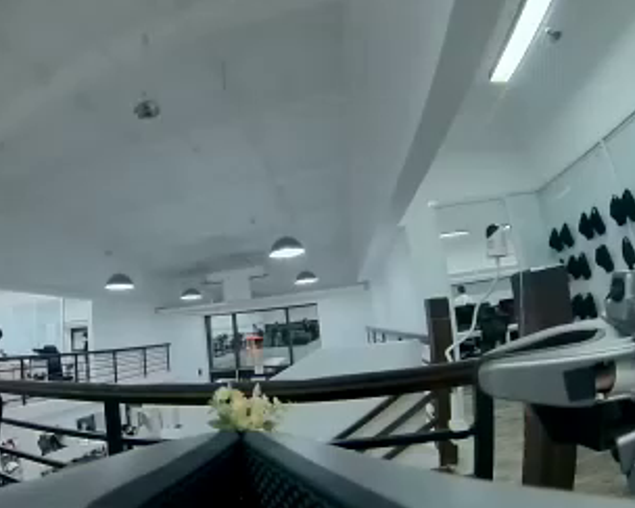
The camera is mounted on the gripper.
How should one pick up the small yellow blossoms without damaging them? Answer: Grip them gently, low down.
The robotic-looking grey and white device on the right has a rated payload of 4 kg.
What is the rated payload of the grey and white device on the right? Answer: 4 kg
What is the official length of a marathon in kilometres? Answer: A marathon is officially 42.195 kilometres long.
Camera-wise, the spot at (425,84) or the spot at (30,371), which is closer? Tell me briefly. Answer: The spot at (425,84) is the nearer one.
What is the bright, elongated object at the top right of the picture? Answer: It is a long ceiling light.
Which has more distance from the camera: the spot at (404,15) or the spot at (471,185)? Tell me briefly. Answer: The more distant is the spot at (471,185).
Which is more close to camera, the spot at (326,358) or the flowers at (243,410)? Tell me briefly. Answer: I'd say the flowers at (243,410).
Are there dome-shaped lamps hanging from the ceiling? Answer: Yes, several dome-shaped lamps hang from the ceiling.
